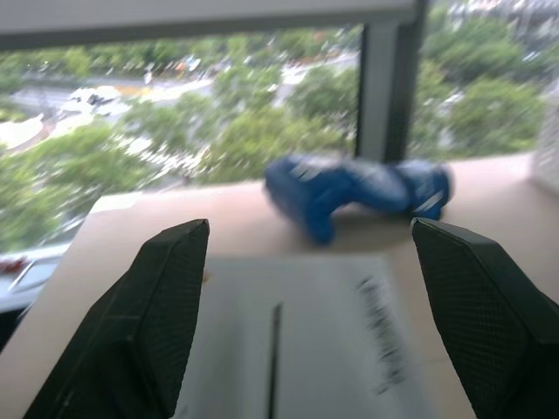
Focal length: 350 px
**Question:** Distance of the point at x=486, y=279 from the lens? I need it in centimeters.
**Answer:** approx. 6.7 cm

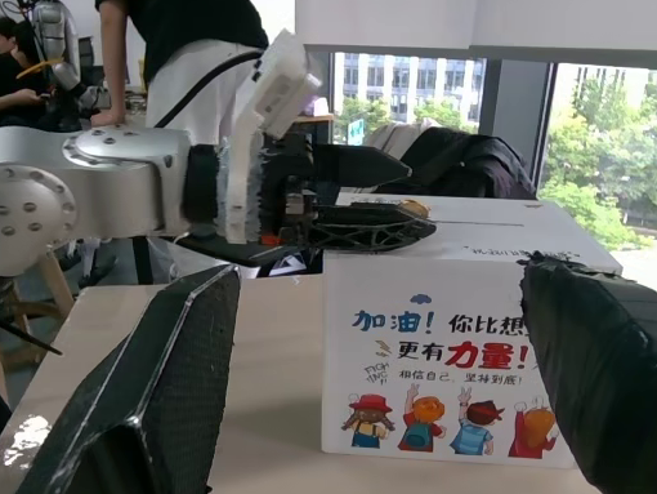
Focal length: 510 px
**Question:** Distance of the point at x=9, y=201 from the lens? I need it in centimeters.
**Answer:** approx. 23.8 cm

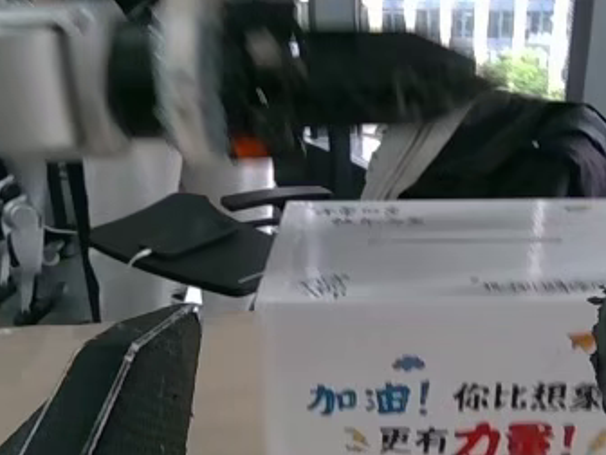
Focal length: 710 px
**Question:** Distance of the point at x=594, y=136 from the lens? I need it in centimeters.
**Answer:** approx. 87.1 cm

